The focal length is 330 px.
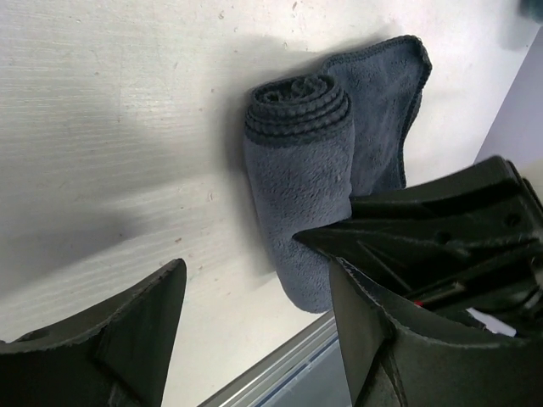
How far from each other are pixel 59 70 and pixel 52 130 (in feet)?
0.066

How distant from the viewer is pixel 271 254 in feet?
0.698

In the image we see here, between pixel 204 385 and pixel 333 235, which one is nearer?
pixel 333 235

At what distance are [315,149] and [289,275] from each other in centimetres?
9.6

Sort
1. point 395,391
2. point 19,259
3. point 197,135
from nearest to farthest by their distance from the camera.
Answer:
point 395,391
point 19,259
point 197,135

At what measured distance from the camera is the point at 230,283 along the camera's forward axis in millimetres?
233

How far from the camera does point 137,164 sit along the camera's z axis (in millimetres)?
141

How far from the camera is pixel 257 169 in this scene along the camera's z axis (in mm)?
166

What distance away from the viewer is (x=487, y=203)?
18.3cm

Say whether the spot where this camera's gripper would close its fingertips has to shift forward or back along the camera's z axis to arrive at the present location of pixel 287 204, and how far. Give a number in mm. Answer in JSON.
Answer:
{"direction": "forward", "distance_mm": 25}

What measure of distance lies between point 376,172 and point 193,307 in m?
0.175

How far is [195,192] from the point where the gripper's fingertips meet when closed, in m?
0.052

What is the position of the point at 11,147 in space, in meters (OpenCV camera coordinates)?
(-0.087, -0.019, 0.107)

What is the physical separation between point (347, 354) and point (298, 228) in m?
0.081

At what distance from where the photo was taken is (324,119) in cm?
15.1

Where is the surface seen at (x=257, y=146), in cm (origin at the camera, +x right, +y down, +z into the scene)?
(-0.9, -2.9, 15.7)

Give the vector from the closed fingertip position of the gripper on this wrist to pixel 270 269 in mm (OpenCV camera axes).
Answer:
(3, 26, 115)

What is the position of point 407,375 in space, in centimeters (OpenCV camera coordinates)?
(2.6, 3.4, 6.6)

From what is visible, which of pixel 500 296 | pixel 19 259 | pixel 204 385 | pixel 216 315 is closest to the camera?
pixel 19 259

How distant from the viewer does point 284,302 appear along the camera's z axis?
31.0cm

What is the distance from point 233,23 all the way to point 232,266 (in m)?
0.146

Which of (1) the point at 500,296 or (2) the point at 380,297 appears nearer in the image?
(2) the point at 380,297

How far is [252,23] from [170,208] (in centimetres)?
9.5

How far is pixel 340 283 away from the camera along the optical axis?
12.6 centimetres

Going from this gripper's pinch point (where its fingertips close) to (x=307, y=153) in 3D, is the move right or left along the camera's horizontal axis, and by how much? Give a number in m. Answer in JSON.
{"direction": "right", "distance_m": 0.022}

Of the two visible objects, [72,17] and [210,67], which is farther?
[210,67]

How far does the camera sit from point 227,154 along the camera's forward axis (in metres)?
0.175
